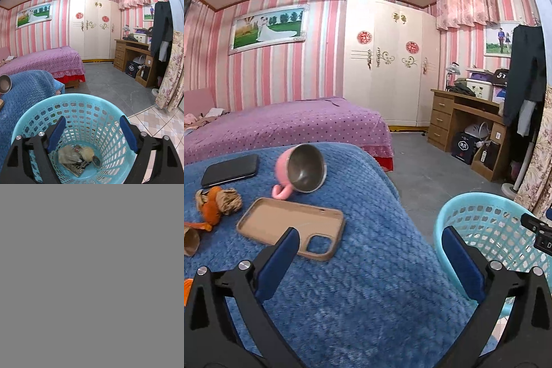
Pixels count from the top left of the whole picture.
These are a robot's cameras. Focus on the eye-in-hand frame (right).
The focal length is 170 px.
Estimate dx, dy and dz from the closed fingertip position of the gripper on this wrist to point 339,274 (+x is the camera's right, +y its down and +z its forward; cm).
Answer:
(-3.0, 6.0, 2.8)

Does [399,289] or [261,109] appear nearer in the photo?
[399,289]

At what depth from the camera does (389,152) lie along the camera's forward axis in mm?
1071

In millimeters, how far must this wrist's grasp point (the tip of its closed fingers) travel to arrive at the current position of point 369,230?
91

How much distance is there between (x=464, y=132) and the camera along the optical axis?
1.792 metres

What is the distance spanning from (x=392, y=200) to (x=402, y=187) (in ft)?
3.346

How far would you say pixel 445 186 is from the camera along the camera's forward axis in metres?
1.306

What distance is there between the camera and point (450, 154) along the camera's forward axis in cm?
194.9

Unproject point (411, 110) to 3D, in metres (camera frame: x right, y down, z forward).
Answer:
(0.685, -1.156, 2.533)

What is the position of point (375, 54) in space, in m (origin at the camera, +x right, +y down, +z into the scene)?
(0.099, -1.779, 1.928)

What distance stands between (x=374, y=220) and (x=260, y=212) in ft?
0.557

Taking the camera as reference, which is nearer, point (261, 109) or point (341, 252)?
point (341, 252)

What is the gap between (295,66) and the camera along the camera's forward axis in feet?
7.024

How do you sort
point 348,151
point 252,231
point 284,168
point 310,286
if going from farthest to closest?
point 348,151
point 284,168
point 252,231
point 310,286

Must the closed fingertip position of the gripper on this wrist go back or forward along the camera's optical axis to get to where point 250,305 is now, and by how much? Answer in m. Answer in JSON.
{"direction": "back", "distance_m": 0.091}

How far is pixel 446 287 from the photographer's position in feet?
0.482

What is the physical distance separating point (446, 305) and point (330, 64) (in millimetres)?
3078

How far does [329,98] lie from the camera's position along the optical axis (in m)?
2.155

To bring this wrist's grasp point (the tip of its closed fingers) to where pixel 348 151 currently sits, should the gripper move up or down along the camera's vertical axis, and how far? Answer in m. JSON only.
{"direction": "up", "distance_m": 0.109}

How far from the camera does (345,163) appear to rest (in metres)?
0.359

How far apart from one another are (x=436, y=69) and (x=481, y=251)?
2.951 meters

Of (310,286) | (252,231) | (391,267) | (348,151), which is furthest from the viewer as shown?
(348,151)

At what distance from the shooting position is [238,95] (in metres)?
2.000

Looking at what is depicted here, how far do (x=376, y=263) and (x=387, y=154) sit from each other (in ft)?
3.151

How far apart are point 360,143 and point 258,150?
27.87 inches

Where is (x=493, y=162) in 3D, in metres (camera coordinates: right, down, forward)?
(1.201, -0.204, 1.358)

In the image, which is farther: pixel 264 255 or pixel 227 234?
pixel 227 234
